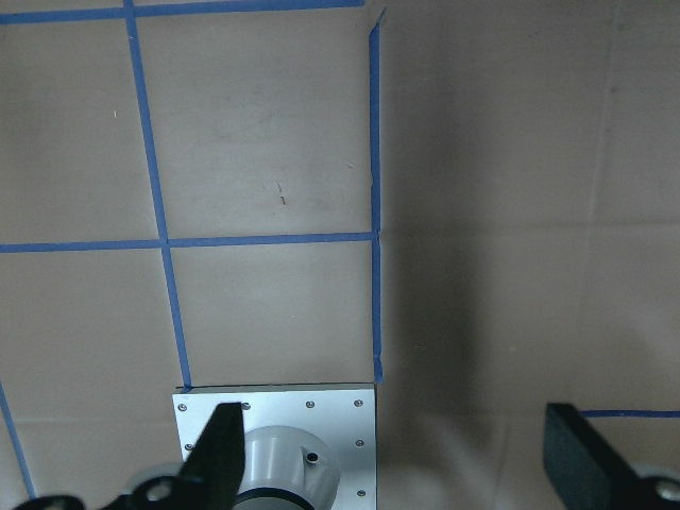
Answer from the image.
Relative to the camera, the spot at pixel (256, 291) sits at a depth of 583 millimeters.
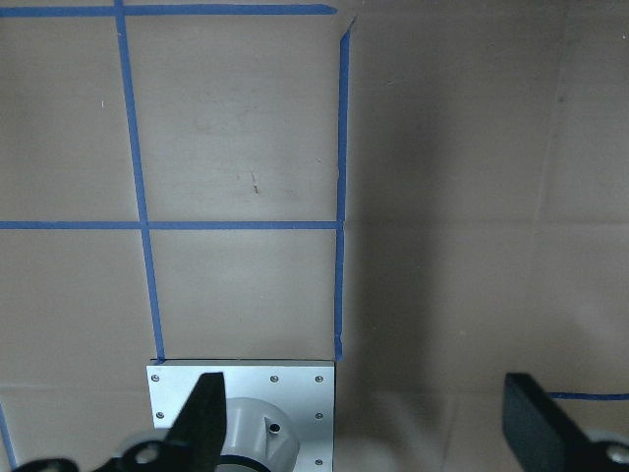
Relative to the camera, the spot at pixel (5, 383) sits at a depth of 637 millimeters.
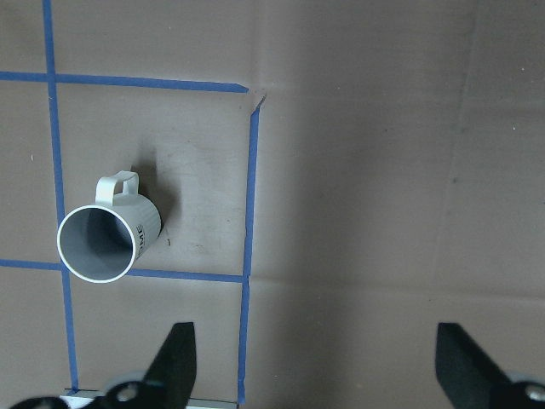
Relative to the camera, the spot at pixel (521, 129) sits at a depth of 462 millimeters.
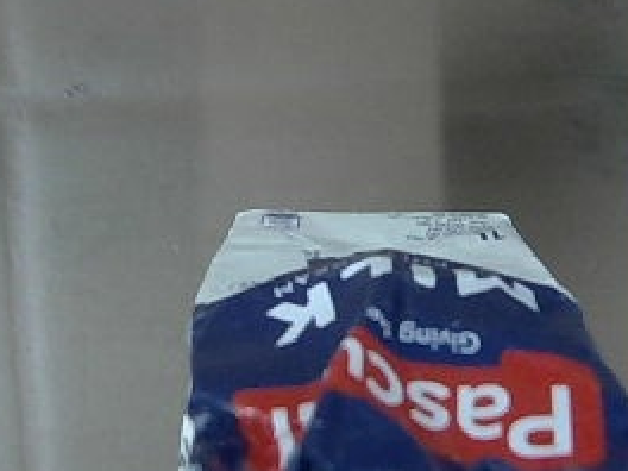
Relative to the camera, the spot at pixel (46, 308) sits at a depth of 421 millimeters.
